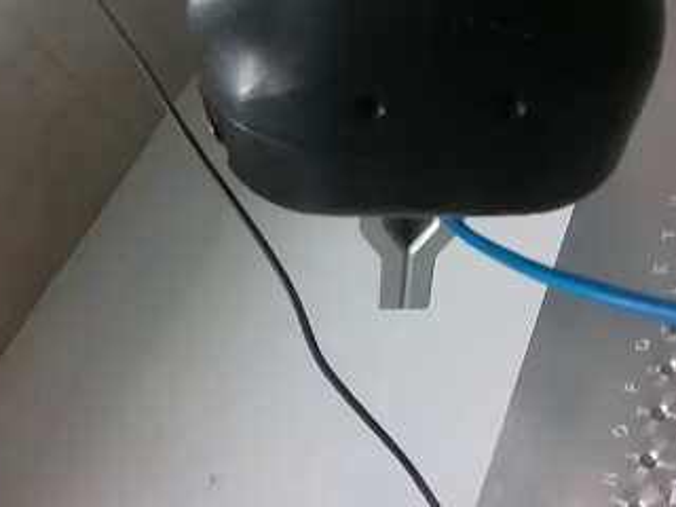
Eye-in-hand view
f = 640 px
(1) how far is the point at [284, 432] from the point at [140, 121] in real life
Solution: 1.63 m
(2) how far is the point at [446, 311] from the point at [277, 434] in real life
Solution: 0.41 m
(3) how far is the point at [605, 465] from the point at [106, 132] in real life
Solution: 2.39 m
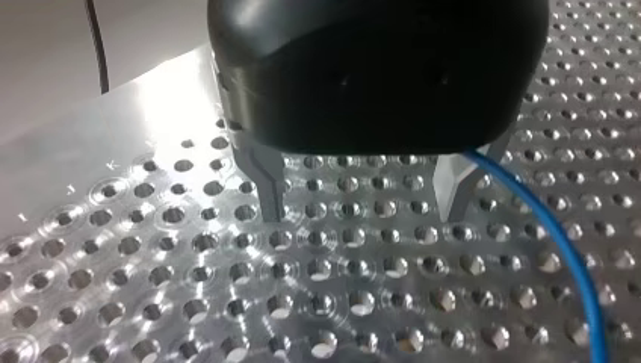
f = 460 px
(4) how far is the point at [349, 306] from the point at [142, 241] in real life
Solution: 0.08 m
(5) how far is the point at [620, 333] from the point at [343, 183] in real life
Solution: 0.11 m
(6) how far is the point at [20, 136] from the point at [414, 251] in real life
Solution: 0.19 m
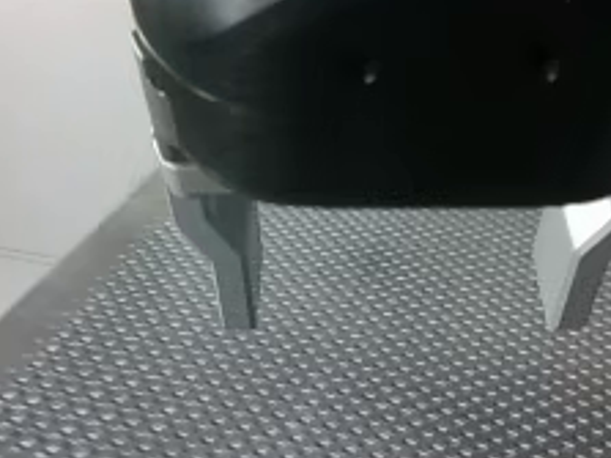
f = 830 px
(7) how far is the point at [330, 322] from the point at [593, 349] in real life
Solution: 0.22 m
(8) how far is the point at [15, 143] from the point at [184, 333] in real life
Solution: 1.33 m
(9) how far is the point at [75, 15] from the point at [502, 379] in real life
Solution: 1.32 m
